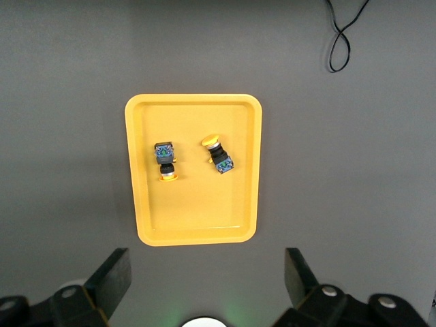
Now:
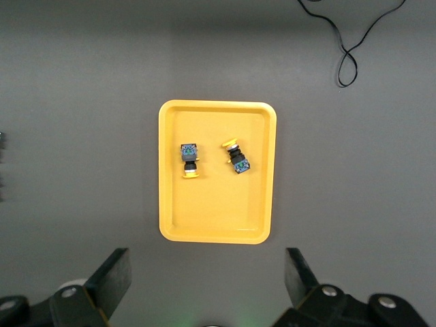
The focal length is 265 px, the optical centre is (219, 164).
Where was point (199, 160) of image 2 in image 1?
[177, 160]
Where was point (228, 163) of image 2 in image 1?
[209, 162]
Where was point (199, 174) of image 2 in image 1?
[178, 175]
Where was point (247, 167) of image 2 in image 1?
[231, 166]
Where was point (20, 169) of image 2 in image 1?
out of view
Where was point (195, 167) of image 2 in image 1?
[172, 170]
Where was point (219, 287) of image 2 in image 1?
[205, 283]
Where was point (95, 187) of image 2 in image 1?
[57, 196]
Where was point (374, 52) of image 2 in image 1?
[369, 30]
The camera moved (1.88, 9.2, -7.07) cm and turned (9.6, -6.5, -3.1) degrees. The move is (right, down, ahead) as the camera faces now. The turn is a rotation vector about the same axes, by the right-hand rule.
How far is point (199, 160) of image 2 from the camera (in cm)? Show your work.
Same point in image 1: (177, 160)
Lens distortion: small
With the camera's turn undone = (177, 160) rotated by (-9.6, 6.5, 3.1) degrees = (206, 203)
Parallax in y = 203 - 160 = 43 px
Pixels from centre = 203 - 164 = 39 px
Depth = (focal length * move down - pixels from centre * move ahead) / parallax = (265 * 9.2 - 39 * (-7.07)) / 43 = (2438 - (-275.73)) / 43 = 2713.73 / 43 = 63.1 cm
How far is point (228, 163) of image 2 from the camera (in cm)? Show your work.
Same point in image 1: (209, 162)
Lens distortion: small
With the camera's turn undone = (209, 162) rotated by (-9.6, 6.5, 3.1) degrees = (238, 207)
Parallax in y = 207 - 163 = 44 px
Pixels from centre = 207 - 164 = 43 px
Depth = (focal length * move down - pixels from centre * move ahead) / parallax = (265 * 9.2 - 43 * (-7.07)) / 44 = (2438 - (-304.01)) / 44 = 2742.01 / 44 = 62.3 cm
